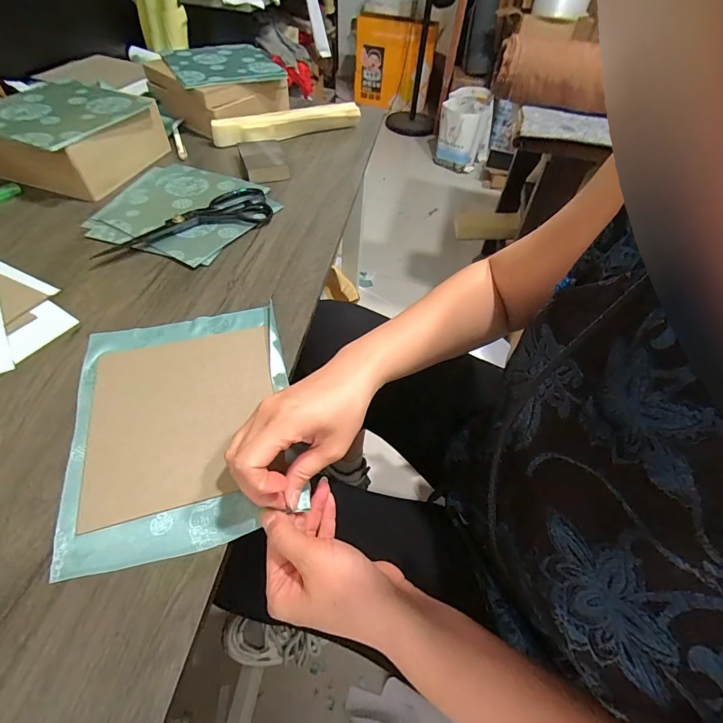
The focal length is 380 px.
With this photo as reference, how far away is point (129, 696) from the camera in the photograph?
0.240 metres

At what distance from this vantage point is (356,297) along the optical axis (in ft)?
3.506

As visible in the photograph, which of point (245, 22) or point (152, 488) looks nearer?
point (152, 488)

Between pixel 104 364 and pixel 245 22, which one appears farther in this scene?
pixel 245 22

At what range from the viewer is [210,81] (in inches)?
26.48

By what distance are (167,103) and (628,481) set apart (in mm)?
915

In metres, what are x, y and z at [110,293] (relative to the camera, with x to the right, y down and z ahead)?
(-0.301, -0.081, 0.456)

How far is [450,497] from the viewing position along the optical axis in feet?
1.455

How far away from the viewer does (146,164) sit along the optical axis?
24.80 inches

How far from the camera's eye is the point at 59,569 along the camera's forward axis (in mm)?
277

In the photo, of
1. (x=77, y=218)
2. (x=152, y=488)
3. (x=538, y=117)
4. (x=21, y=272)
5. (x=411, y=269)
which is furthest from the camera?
(x=411, y=269)

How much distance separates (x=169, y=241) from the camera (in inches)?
19.85

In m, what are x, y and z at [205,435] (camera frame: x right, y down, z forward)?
(-0.143, 0.068, 0.348)

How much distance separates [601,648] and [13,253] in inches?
27.81

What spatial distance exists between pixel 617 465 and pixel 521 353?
11.1 centimetres

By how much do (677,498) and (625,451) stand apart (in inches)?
1.25

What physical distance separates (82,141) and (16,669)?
0.578m

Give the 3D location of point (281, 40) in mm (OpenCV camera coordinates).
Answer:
(-299, -1196, 1418)

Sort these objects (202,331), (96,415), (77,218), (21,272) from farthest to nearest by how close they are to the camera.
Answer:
(77,218)
(21,272)
(202,331)
(96,415)

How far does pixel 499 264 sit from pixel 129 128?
61.0 cm

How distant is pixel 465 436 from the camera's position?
457 mm

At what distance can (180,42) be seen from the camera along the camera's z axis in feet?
3.548

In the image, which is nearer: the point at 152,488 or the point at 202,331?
the point at 152,488
